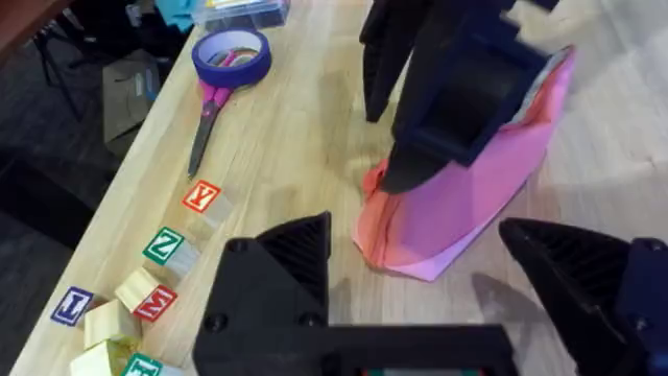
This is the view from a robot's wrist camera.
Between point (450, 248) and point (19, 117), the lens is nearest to point (450, 248).
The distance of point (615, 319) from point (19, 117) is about 2.86 m.
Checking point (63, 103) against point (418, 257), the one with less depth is point (418, 257).
